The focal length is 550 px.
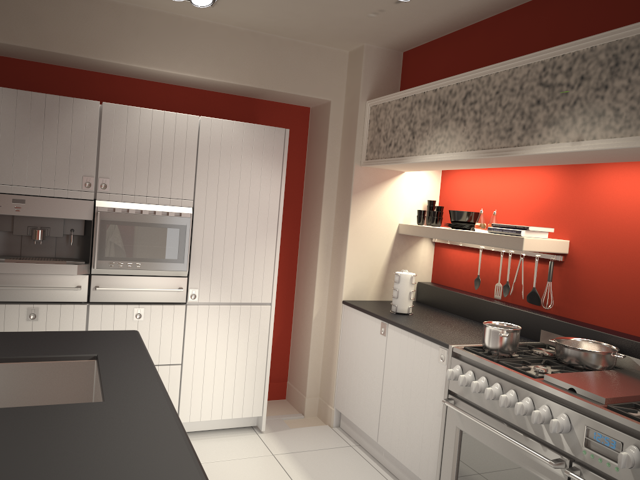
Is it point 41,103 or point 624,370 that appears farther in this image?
point 41,103

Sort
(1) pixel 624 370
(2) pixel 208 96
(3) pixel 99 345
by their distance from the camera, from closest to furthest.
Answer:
(3) pixel 99 345 → (1) pixel 624 370 → (2) pixel 208 96

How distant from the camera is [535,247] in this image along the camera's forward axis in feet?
10.9

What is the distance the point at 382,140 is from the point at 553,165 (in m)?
1.19

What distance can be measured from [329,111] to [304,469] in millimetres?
2695

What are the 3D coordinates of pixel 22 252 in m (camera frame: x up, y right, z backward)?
(-0.10, -1.92, -3.57)

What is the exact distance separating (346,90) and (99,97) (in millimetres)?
1905

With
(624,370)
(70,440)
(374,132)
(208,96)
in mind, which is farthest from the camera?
(208,96)

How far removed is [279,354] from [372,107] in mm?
2288

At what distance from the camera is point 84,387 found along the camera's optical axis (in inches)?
90.3

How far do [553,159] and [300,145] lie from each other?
2451 millimetres

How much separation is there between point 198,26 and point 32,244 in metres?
1.90

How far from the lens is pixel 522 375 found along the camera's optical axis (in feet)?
8.57

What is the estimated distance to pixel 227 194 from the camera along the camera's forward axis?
388 centimetres

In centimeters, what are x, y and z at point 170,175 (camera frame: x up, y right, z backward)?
(41, -100, -371)

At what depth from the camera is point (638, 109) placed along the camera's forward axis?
2235 millimetres

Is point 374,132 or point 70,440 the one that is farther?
point 374,132

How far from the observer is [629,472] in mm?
2100

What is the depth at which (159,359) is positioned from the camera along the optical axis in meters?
3.78

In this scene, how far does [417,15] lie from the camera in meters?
3.56

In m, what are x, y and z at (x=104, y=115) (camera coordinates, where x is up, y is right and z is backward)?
(0.77, -1.36, -3.51)

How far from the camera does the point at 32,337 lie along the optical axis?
249 cm

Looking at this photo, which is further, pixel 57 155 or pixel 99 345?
pixel 57 155
